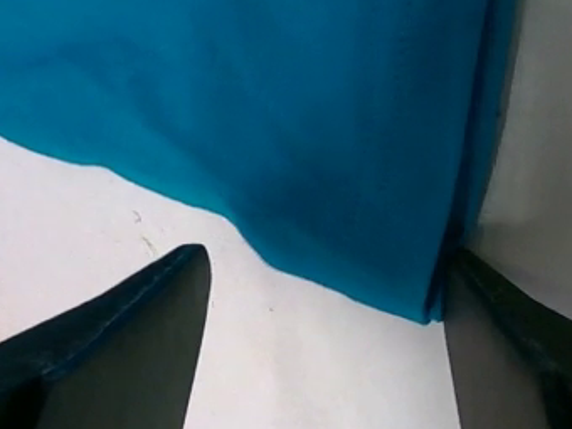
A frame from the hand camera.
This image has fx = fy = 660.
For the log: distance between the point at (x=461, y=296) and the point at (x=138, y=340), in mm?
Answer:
59 mm.
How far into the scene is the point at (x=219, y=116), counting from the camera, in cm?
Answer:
16.5 cm.
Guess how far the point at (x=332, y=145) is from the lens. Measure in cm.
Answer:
14.7 cm.
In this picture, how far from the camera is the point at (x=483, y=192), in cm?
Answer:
13.4 cm.
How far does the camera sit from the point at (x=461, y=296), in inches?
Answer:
4.9 in.
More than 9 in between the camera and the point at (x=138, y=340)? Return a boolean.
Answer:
False
